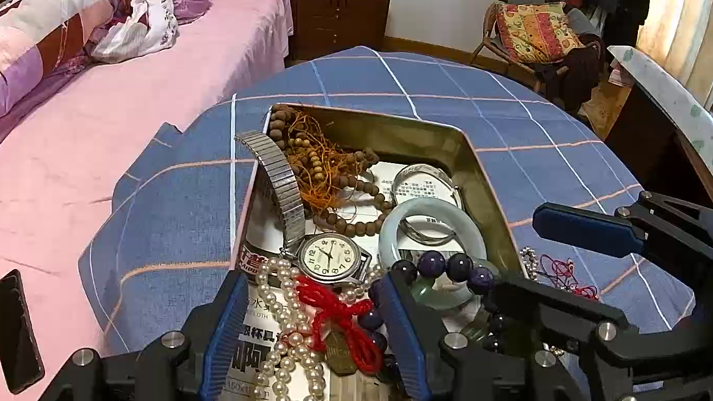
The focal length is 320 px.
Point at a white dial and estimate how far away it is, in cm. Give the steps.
Pixel: (327, 256)
Edge pixels: (299, 257), (360, 257)
Size in pixels = 360 - 299 = 61 px
Real size ≈ 3.5 cm
Depth = focal length * real size / size in pixels = 320 * 3.5 / 61 = 18.4 cm
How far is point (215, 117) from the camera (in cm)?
27.7
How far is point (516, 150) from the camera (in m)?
0.290
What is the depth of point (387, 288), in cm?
10.7
